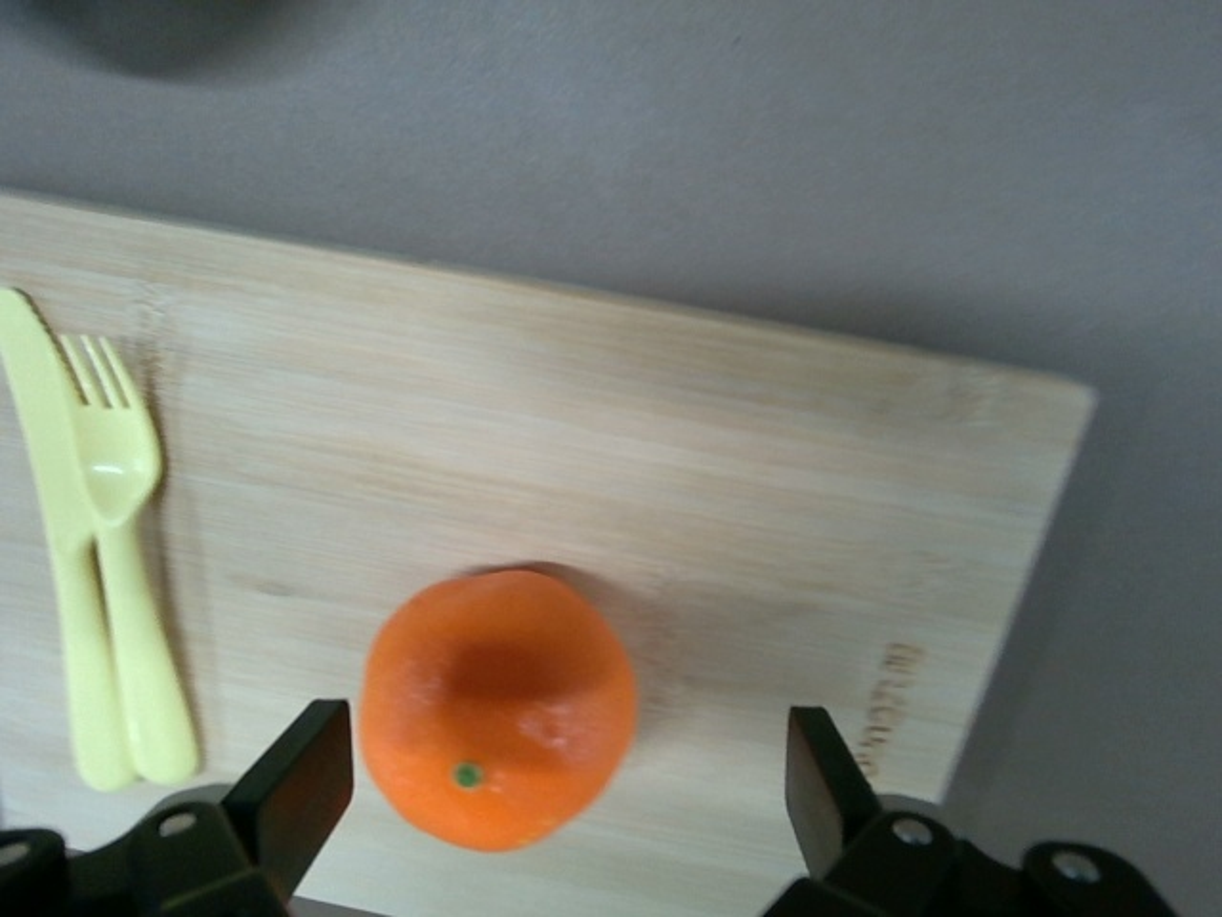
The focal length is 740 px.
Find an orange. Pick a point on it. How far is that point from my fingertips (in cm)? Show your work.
Where the fingertips would meet: at (570, 746), depth: about 16.4 cm
Orange: at (499, 702), depth: about 18.2 cm
Forward = object depth - fingertip depth = 18.2 - 16.4 = 1.8 cm
Right of the fingertips: about -1.9 cm
Down from the fingertips: about -0.4 cm
Total distance = sqrt(forward^2 + right^2 + down^2) = sqrt(1.8^2 + (-1.9)^2 + (-0.4)^2) = 2.6 cm
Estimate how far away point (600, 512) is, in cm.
21.8
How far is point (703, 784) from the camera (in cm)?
24.5
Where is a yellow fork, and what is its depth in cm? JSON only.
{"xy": [117, 440], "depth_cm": 21.8}
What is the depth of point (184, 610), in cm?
24.1
